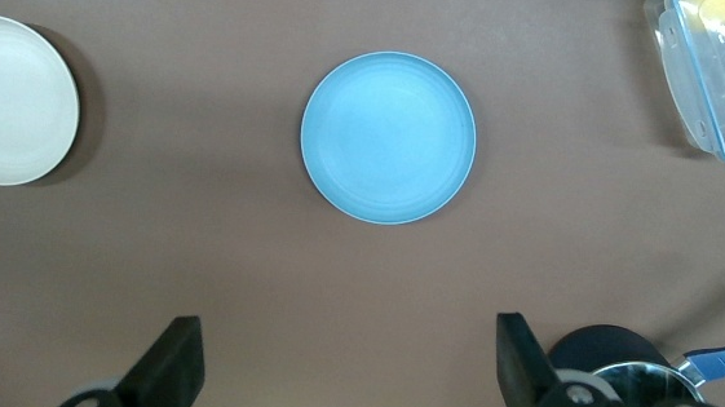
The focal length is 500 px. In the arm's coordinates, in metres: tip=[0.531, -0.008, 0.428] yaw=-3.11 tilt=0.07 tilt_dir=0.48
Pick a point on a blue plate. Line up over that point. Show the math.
Blue plate: at (388, 127)
Going straight down, the gripper lands at: (393, 136)
Gap right in the picture ~ -0.006 m
Gap up in the picture ~ 0.011 m
Picture right, in the arm's axes = (cos(yaw), sin(yaw)) = (cos(-3.11), sin(-3.11)) = (-1.000, -0.032)
Picture up, in the arm's axes = (-sin(yaw), cos(yaw)) = (0.032, -1.000)
Move = gap right * picture right + gap up * picture up = -0.006 * (-1.000, -0.032) + 0.011 * (0.032, -1.000) = (0.006, -0.011) m
New position = tip + move = (0.531, -0.008) + (0.006, -0.011) = (0.537, -0.019) m
Length of the move = sqrt(0.006**2 + (-0.011)**2) = 0.013 m
Already lined up (within 0.02 m)? 0.013 < 0.02, so yes
